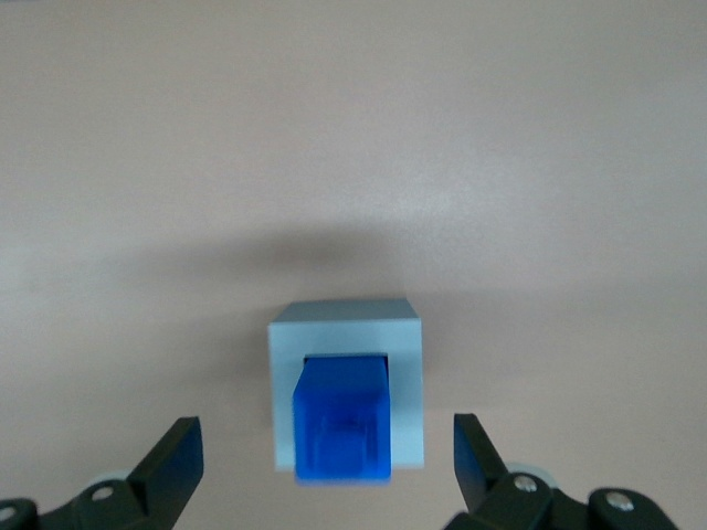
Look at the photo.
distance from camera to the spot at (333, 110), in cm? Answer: 32.3 centimetres
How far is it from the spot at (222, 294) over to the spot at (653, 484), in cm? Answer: 38.2 centimetres
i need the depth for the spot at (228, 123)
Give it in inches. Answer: 12.8 inches
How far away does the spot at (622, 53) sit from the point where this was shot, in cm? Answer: 31.7 centimetres
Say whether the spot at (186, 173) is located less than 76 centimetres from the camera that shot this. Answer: yep
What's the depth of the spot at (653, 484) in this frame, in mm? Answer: 345 millimetres
